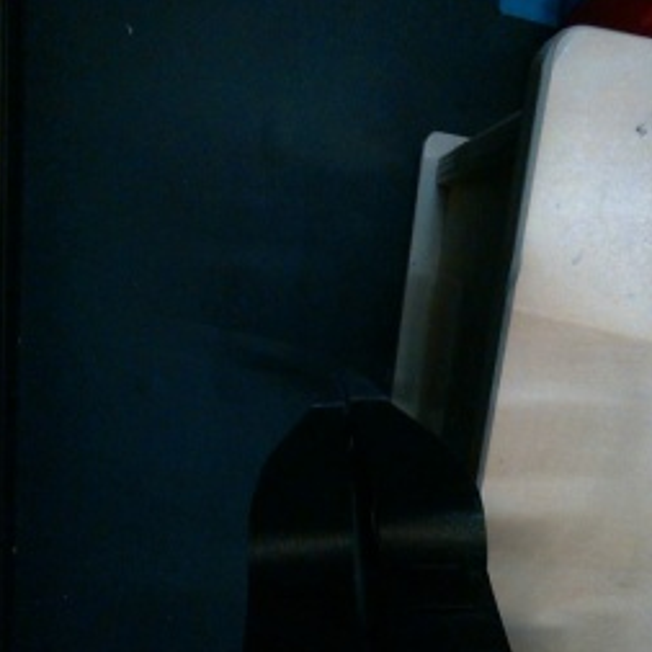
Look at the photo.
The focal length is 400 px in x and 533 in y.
Q: distance between the point at [323, 367] and the point at [171, 524] in centimetres? Leave out the unit.
10.9
What's the depth of the point at [514, 39] in this frame in centimetres? Leave out the unit.
20.1
Taking 52 cm as the threshold, is the point at [323, 367] beyond it from the camera?
Nope
Estimate how far the point at [565, 197] lies from the point at [444, 238] in the physical scene. Give it in centimetres. Leave out the unit.
10.4
Which of the point at [565, 197] and the point at [444, 238] is the camera farther from?
point at [444, 238]
